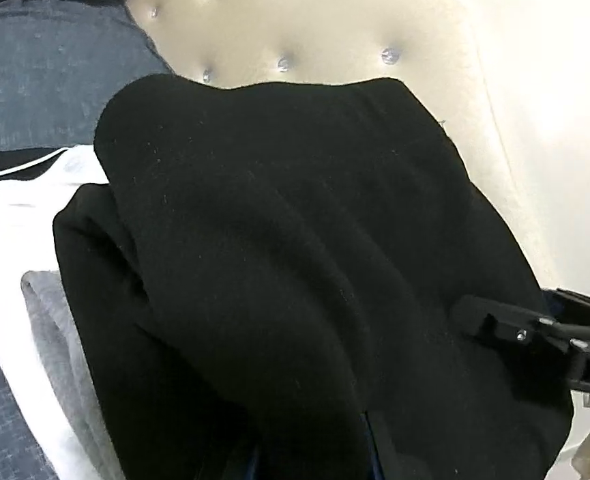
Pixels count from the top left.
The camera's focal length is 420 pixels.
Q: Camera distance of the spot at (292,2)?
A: ~0.459 m.
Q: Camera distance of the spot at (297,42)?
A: ~0.460 m.
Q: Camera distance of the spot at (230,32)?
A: ~0.530 m.
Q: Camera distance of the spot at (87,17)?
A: ~0.591 m.
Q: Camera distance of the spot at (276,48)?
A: ~0.481 m.
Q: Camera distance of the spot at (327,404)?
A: ~0.090 m.
